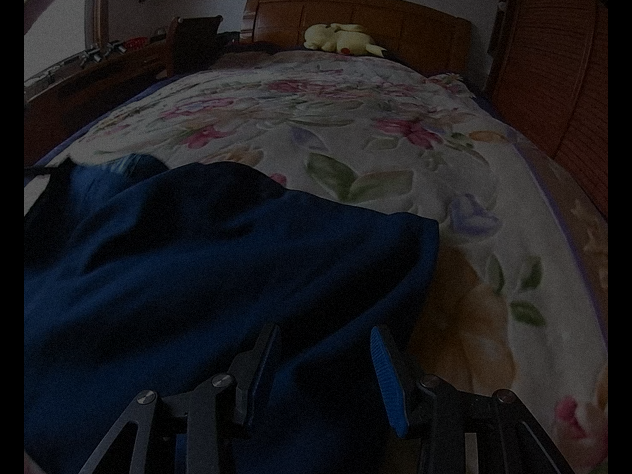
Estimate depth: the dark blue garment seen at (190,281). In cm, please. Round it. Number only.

14

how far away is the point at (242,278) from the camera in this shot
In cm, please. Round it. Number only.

14

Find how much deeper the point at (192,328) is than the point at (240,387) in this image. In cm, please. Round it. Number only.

6

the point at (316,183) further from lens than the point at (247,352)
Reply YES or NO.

YES

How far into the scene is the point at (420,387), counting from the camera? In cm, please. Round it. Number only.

6

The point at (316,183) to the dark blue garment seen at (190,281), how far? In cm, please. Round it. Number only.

20

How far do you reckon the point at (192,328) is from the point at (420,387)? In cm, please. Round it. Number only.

11

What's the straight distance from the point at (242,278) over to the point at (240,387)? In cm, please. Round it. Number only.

8

